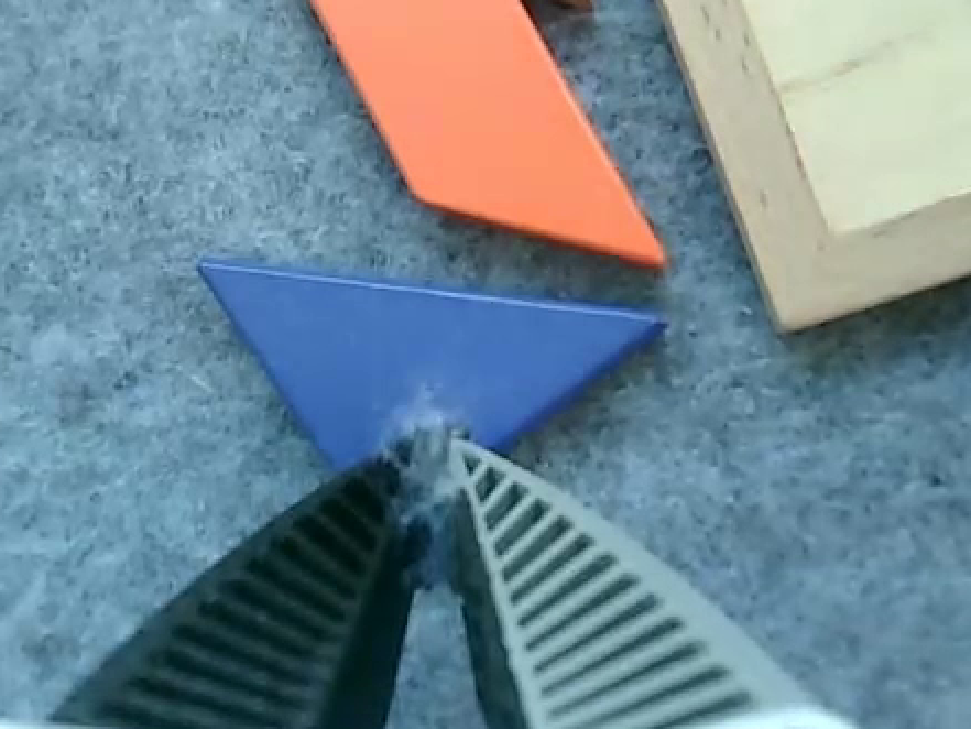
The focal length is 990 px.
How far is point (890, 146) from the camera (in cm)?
12.7
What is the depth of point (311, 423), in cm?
13.4
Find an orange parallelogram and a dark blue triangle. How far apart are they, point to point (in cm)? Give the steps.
Orange parallelogram: at (489, 137), depth: about 13.4 cm
Dark blue triangle: at (373, 362), depth: about 13.4 cm
Gap in the image plane: about 3.4 cm
Depth gap = 13.4 - 13.4 = 0.0 cm
Straight-line distance = sqrt(gap in the image plane^2 + depth gap^2) = sqrt(3.4^2 + 0.0^2) = 3.4 cm
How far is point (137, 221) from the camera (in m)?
0.153
